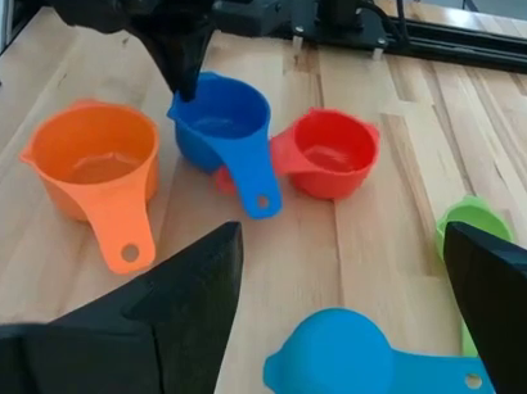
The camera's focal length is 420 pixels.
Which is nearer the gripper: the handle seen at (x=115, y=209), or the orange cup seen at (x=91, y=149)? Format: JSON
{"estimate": "handle"}

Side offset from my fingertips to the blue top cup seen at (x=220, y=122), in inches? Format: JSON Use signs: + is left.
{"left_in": 3.7}

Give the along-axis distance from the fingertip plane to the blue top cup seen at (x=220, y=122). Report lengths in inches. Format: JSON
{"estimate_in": 11.0}

